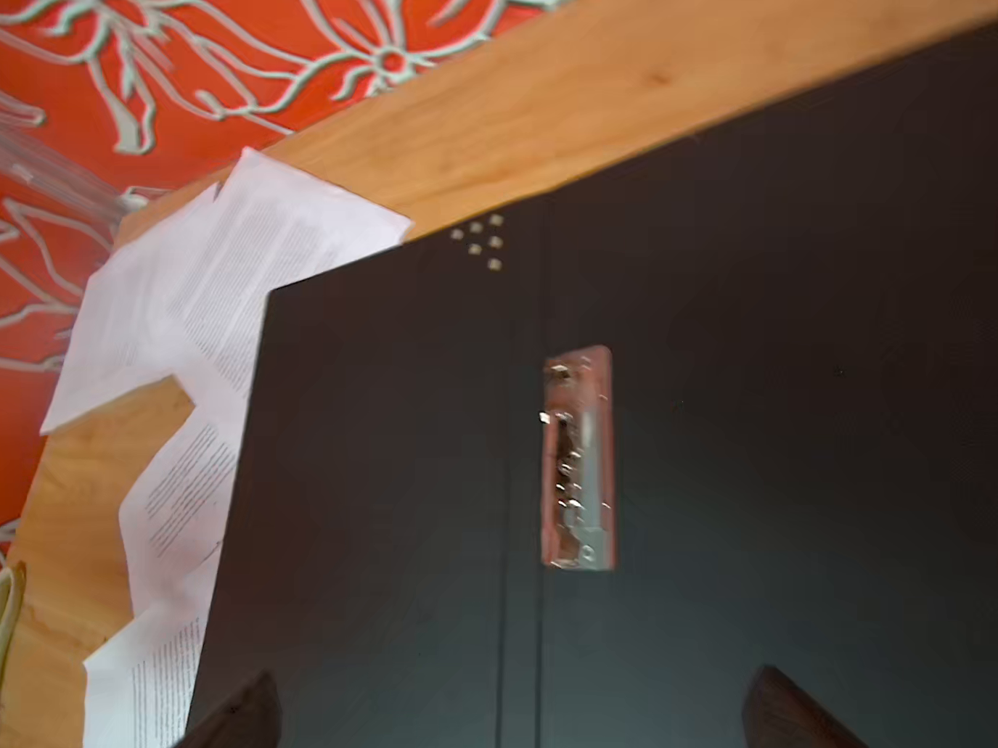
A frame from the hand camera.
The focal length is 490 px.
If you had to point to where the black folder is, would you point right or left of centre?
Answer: right
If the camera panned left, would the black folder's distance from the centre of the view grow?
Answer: yes
